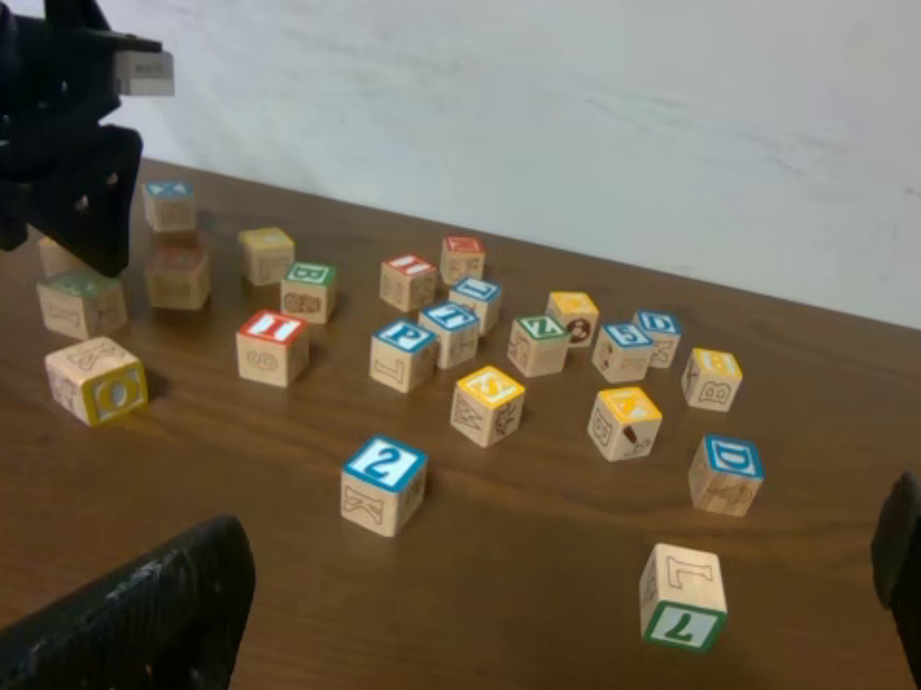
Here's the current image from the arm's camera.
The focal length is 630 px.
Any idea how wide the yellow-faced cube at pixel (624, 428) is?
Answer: The yellow-faced cube at pixel (624, 428): about 42 mm.
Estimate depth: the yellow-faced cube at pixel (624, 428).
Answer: It's about 356 mm away.
